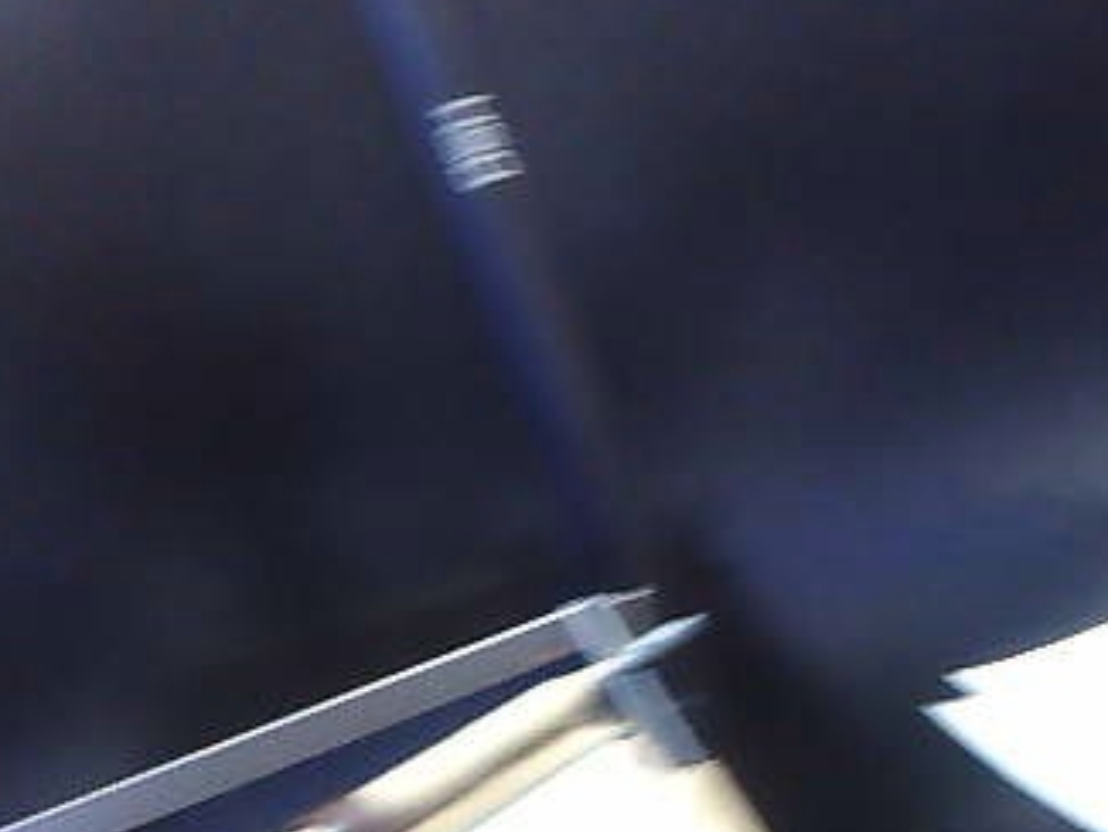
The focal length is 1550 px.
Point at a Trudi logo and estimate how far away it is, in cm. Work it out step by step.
Location: (475, 151)
Edge pixels: (457, 99), (488, 182)
Size in the image = √((488 - 457)² + (182 - 99)²) = 89 px
Physical size ≈ 2.7 cm
Distance = focal length · physical size / size in the image = 1550 · 2.7 / 89 = 47.0 cm
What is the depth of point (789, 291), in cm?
48.3
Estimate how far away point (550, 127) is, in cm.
48.1
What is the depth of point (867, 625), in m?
0.512
